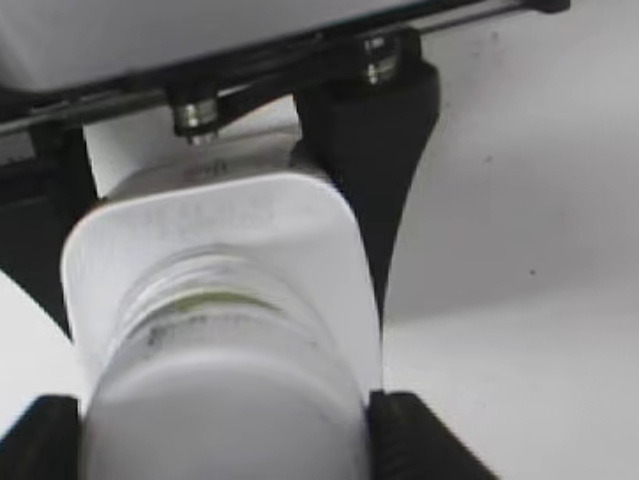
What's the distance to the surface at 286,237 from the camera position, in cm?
15.7 cm
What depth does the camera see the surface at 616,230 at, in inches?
10.0 in
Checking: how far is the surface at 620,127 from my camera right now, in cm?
25.1 cm
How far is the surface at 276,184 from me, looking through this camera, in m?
0.158 m
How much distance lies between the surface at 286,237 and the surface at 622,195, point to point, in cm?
13.2 cm
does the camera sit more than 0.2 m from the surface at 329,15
nope
